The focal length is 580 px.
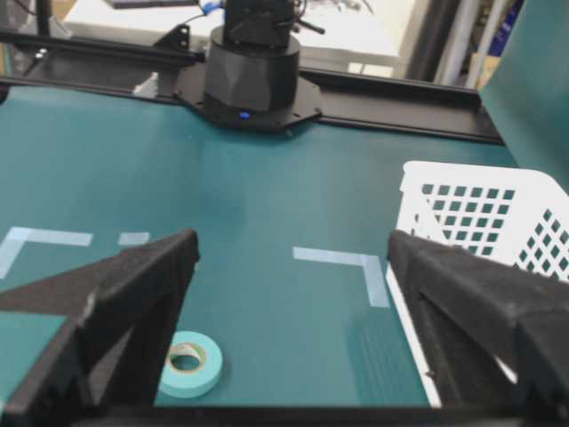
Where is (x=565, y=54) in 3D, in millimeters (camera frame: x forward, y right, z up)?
(701, 346, 203)

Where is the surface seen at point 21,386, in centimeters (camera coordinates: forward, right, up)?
(7.8, -3.5, -2.2)

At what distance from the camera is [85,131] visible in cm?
69.8

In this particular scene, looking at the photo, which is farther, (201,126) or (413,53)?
(413,53)

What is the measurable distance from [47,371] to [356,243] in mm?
530

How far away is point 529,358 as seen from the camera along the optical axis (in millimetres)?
83

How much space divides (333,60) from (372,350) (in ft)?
3.005

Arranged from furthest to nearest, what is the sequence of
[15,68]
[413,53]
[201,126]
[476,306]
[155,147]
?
[413,53] → [15,68] → [201,126] → [155,147] → [476,306]

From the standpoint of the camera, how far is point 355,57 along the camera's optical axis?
1.271 meters

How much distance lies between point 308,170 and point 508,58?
382 mm

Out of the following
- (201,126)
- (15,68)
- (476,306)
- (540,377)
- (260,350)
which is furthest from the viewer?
(15,68)

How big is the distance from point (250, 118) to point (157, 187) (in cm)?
18.0

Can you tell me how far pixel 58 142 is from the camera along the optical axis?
0.666m

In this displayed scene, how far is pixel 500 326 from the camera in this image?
92mm

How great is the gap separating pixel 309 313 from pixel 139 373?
1.286ft

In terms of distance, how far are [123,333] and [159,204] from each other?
0.508 m

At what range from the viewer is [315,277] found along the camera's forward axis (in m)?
0.545

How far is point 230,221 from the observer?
596 millimetres

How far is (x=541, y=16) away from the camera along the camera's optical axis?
766 mm

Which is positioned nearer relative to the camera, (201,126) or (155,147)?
(155,147)

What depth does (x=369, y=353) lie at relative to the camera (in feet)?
1.571

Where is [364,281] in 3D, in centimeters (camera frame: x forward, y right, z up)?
(55.0, 7.9, -5.7)

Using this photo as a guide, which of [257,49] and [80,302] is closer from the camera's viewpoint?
[80,302]
